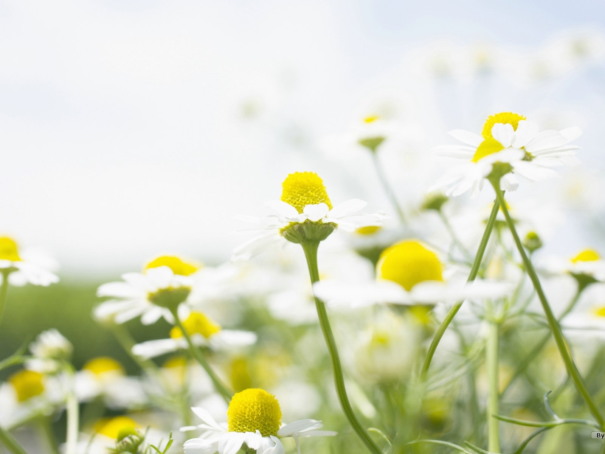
Could you tell me how long the chamomile flower located at (406,281) is in the real world (m)? 0.024 meters
How far is the yellow pollen dome located at (409,265) from where the picture was taken (m)? 0.106 meters
From the camera, how far is the drooping white petal located at (299,426) (m)? 0.120 meters
Could you estimate how far the chamomile flower located at (406,281) is from the camera (m)? 0.105 meters
